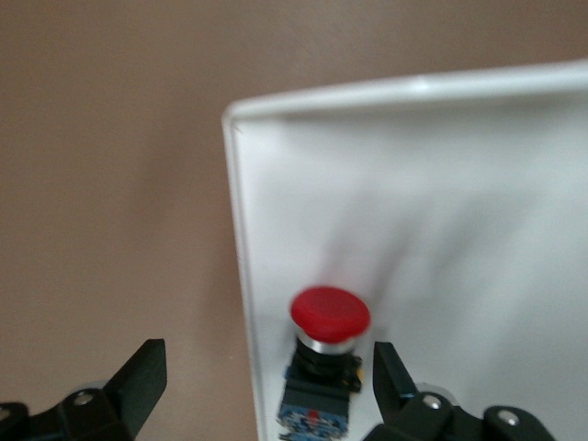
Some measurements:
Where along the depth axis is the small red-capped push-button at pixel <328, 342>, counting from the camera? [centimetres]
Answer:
The small red-capped push-button at pixel <328, 342> sits 17.7 centimetres from the camera.
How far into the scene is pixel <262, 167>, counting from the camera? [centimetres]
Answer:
In camera coordinates, pixel <262, 167> has a depth of 17.8 centimetres.
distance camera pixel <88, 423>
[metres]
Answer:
From where the picture was taken, pixel <88, 423> is about 0.096 metres away.
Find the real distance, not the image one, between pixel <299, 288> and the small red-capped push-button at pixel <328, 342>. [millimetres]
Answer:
As the crow flies, pixel <299, 288> to the small red-capped push-button at pixel <328, 342> is 34 millimetres.
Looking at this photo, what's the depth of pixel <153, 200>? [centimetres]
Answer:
Pixel <153, 200> is at a depth of 34.4 centimetres.
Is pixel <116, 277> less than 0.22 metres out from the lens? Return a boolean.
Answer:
False
